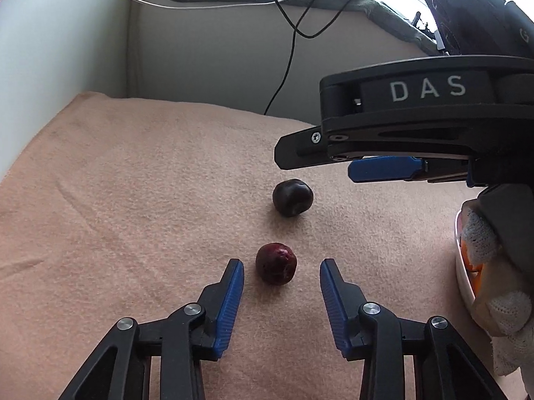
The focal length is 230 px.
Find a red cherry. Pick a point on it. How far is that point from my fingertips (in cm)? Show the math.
Where the fingertips would meet: pixel (281, 266), depth ≈ 13.1 cm
Red cherry: pixel (276, 263), depth ≈ 12.5 cm
Forward = object depth - fingertip depth = 12.5 - 13.1 = -0.6 cm
Right of the fingertips ≈ -0.3 cm
Down from the fingertips ≈ -0.3 cm
Straight-line distance = sqrt(forward^2 + right^2 + down^2) = sqrt((-0.6)^2 + (-0.3)^2 + (-0.3)^2) = 0.7 cm
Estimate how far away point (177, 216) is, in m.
0.139
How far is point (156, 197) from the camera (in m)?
0.142
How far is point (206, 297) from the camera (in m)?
0.087
